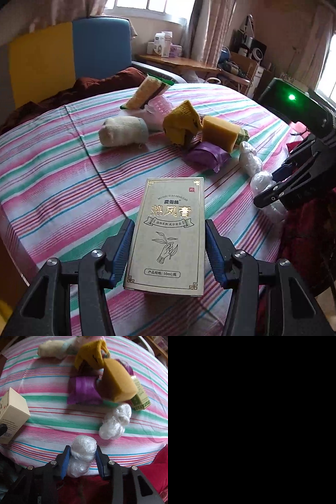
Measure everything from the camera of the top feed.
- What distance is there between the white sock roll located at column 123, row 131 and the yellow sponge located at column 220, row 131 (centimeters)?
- 15.6 centimeters
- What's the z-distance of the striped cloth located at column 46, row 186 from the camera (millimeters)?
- 172 millimeters
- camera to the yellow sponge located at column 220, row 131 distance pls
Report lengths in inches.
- 10.0 inches
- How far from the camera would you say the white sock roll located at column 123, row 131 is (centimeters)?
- 22.6 centimeters
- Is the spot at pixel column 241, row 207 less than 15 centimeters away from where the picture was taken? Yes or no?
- no
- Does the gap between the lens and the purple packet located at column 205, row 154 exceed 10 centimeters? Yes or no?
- yes
